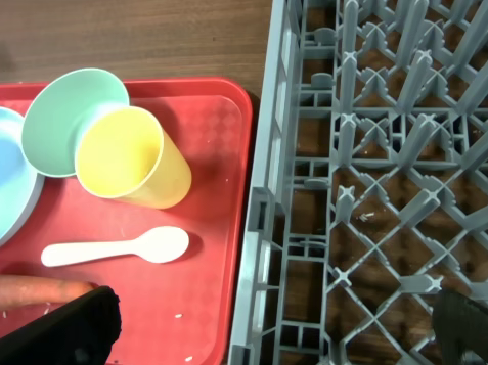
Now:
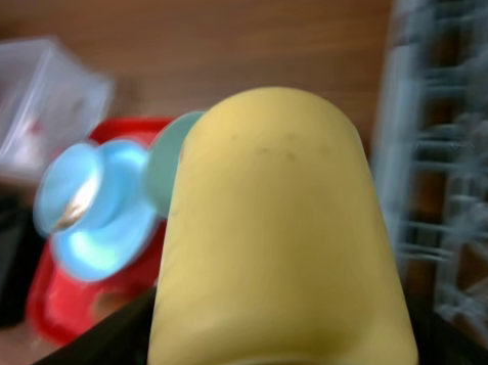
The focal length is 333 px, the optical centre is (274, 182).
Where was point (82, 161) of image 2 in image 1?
out of view
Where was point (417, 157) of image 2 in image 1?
[301, 105]
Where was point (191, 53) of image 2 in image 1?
[74, 19]
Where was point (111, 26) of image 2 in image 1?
out of view
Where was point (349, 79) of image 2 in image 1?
[239, 43]
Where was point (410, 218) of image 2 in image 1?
[298, 155]
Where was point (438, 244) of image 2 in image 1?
[321, 173]
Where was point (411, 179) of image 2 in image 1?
[297, 122]
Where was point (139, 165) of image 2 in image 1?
[14, 134]
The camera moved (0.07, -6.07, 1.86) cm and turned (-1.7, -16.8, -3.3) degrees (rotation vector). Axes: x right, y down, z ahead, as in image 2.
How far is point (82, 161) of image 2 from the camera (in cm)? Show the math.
Match in image 1: out of view, so can't triangulate
Depth ≈ 45.6 cm
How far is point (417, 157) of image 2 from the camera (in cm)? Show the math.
Match in image 1: (301, 105)
Lens distortion: small
Without the rotation = (301, 105) rotated by (1.7, 16.8, 3.3) degrees = (411, 93)
Disparity in y = 93 − 157 = -64 px
Pixels from centre = 93 − 182 = -89 px
Depth = (focal length × move down − pixels from centre × move ahead) ÷ disparity = (333 × (-6.07) − (-89) × 1.86) ÷ (-64) = (-2021.31 − (-165.54)) ÷ (-64) = -1855.77 ÷ (-64) = 29.0 cm
